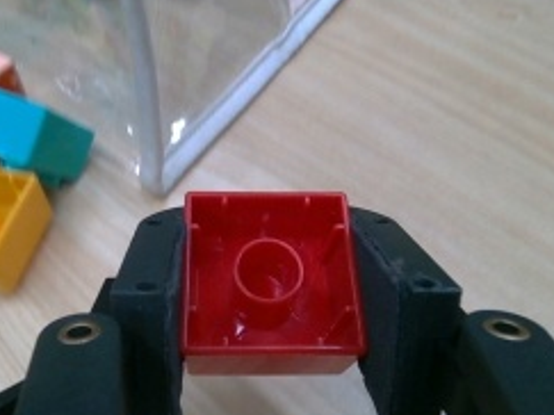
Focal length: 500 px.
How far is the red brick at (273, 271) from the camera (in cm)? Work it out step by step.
Actual span ~ 3.4 cm
Endpoints: (273, 192), (273, 372)
Span in pixels = 372 - 192 = 180 px
Depth = focal length * actual span / span in pixels = 500 * 3.4 / 180 = 9.4 cm
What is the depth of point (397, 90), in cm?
20.8
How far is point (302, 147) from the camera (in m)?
0.189
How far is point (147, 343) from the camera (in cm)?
7.2
